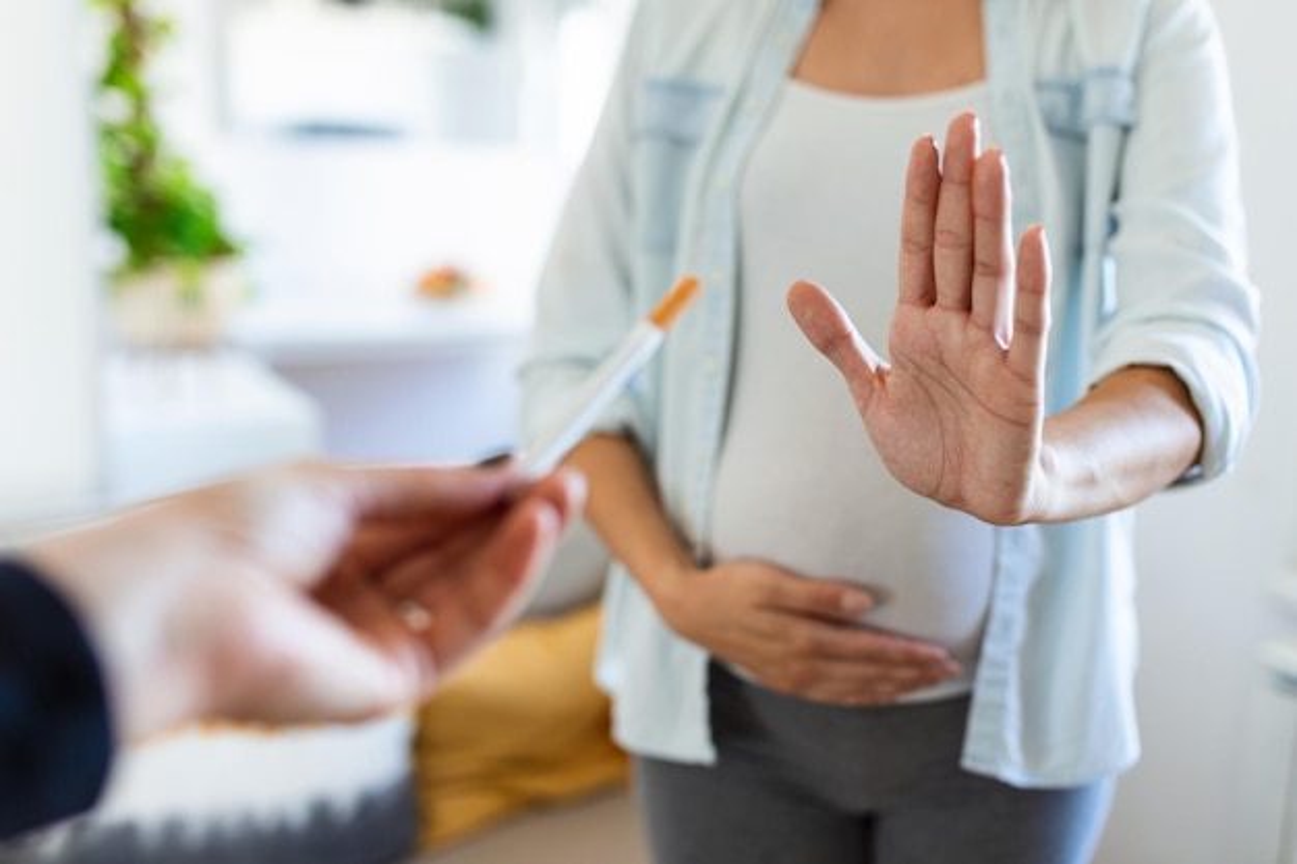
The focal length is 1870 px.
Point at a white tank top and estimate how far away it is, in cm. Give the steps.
Location: (800, 392)
Edges: (804, 85), (916, 695)
Span in pixels = √((916 − 804)² + (695 − 85)²) = 620 px
Real span ≈ 37.0 cm
Depth = focal length × real span / span in pixels = 1870 × 37.0 / 620 = 111.6 cm
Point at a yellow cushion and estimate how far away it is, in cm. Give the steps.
Location: (516, 730)
Edges: (421, 844), (597, 608)
Span in pixels = √((597 − 421)² + (844 − 608)²) = 294 px
Real span ≈ 33.9 cm
Depth = focal length × real span / span in pixels = 1870 × 33.9 / 294 = 215.6 cm
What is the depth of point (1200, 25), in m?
1.03
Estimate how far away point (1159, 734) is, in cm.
110.2
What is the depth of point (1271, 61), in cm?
100.1
